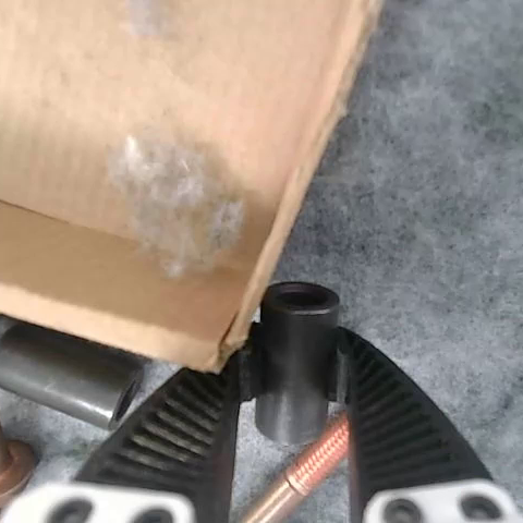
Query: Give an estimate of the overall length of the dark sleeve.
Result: 1.5 inches.
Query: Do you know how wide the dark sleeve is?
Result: 0.8 inches.
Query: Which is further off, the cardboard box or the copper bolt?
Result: The copper bolt.
